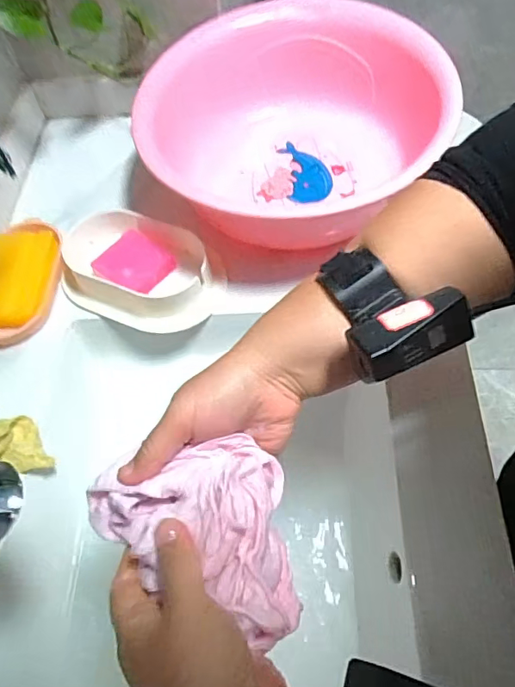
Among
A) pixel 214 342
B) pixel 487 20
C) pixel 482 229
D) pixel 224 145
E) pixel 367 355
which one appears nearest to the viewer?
pixel 367 355

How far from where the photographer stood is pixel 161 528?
11.82 inches

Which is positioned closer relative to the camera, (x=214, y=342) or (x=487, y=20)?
(x=214, y=342)

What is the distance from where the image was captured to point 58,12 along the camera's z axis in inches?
23.11

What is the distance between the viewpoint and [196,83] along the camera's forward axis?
59.5cm

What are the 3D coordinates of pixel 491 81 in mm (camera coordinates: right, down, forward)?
(658, -738, 1461)

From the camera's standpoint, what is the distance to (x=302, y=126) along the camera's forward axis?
24.95 inches

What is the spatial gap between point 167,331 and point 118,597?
26.0 cm

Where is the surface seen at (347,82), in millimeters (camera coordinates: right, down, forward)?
(110, -319, 634)

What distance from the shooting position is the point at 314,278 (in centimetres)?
33.8

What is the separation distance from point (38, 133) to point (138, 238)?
0.24 m

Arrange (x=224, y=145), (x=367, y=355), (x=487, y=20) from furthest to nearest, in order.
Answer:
(x=487, y=20) > (x=224, y=145) > (x=367, y=355)

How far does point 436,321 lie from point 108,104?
60.0 cm

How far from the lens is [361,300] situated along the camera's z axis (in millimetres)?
315

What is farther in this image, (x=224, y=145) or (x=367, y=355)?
(x=224, y=145)

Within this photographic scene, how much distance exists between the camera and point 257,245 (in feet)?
1.78

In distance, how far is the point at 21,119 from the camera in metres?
0.63

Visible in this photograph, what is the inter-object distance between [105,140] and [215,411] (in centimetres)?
48.8

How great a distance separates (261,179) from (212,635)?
48.4 centimetres

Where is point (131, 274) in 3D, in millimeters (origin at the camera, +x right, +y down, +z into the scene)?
(-126, -69, 519)

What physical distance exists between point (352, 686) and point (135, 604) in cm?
14.0

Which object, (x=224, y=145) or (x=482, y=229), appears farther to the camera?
(x=224, y=145)

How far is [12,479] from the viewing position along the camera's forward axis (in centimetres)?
28.2
